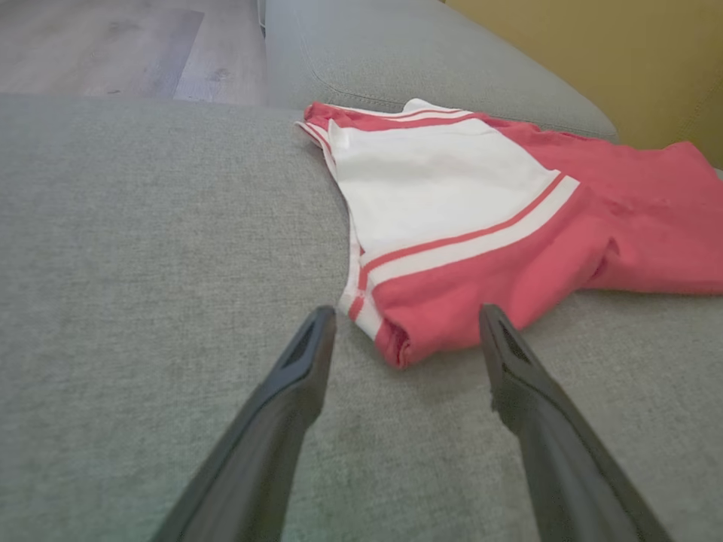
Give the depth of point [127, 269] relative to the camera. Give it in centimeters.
The depth is 13.9 cm.
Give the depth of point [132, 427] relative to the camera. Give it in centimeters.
The depth is 10.1 cm.
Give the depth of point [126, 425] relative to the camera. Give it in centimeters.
The depth is 10.2 cm.
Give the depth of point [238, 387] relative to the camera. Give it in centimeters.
The depth is 11.3 cm.
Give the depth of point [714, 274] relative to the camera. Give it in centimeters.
The depth is 18.1 cm.
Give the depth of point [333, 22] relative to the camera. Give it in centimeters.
The depth is 62.7 cm.
